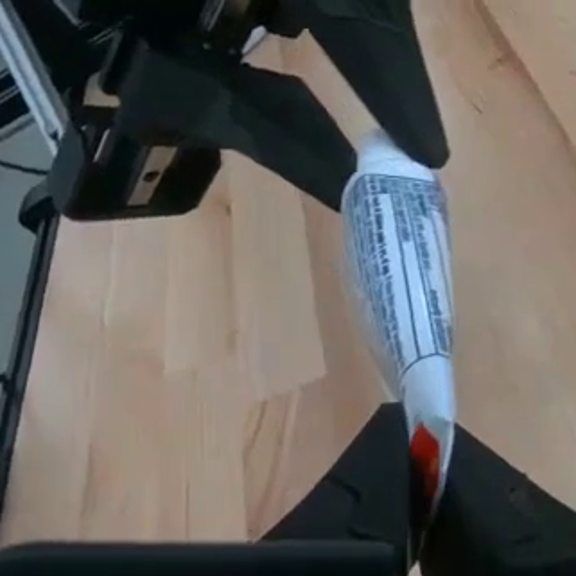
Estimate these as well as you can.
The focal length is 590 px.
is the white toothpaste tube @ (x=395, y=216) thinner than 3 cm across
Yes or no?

yes

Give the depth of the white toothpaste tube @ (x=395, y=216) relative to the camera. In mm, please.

118

